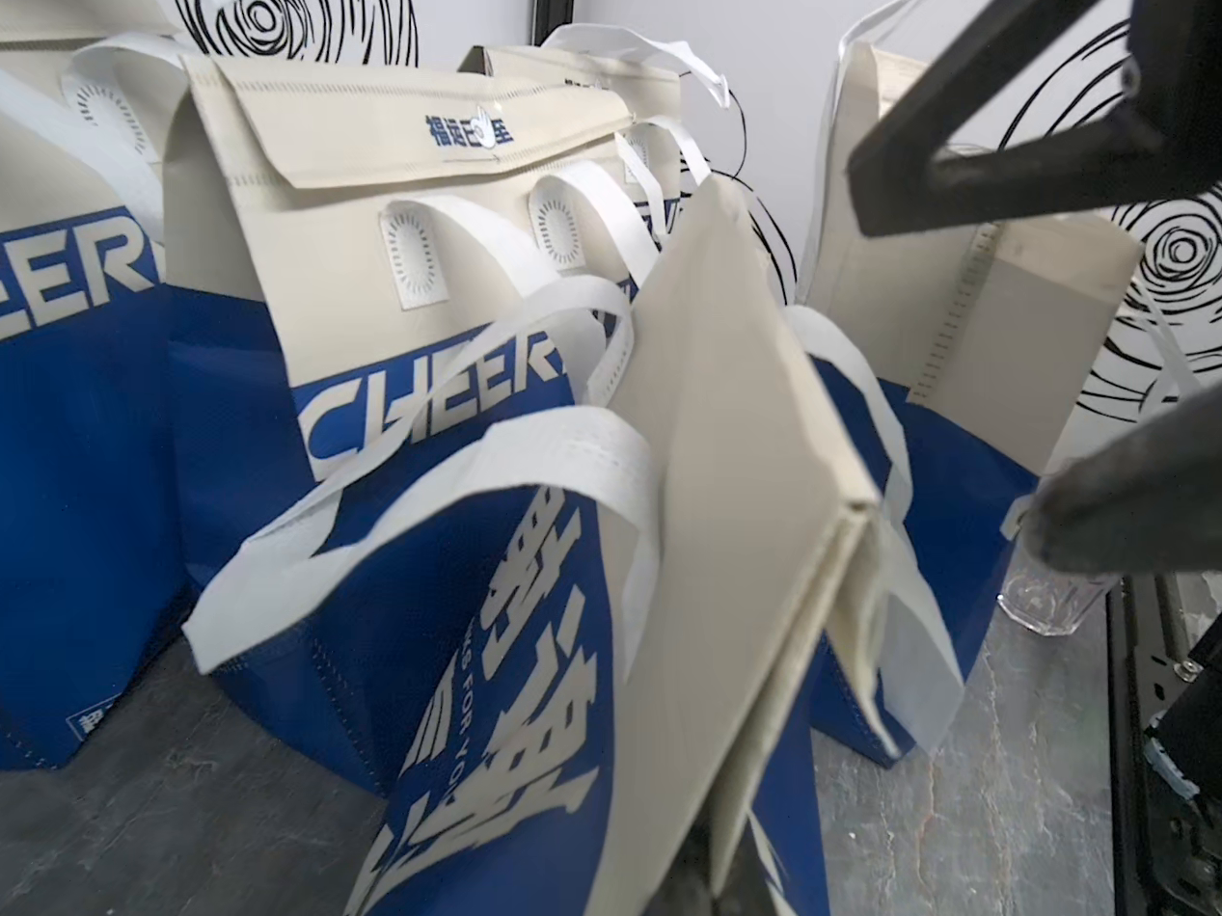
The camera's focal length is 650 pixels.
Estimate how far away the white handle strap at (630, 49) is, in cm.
42.3
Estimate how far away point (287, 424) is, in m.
0.23
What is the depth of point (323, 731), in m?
0.28
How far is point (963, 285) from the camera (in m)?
0.27
